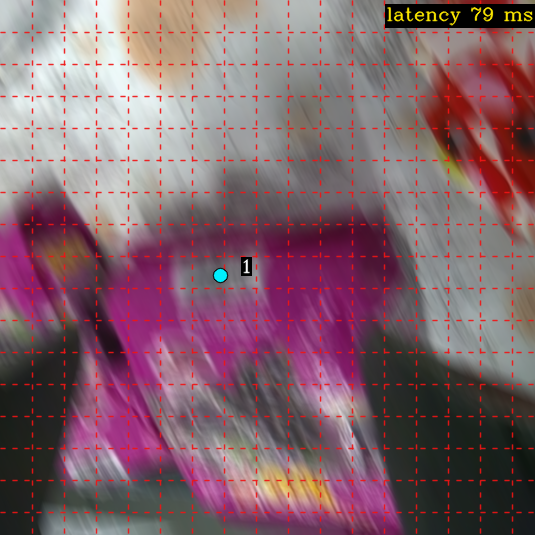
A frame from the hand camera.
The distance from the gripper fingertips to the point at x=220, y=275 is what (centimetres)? roughly 5.9 cm
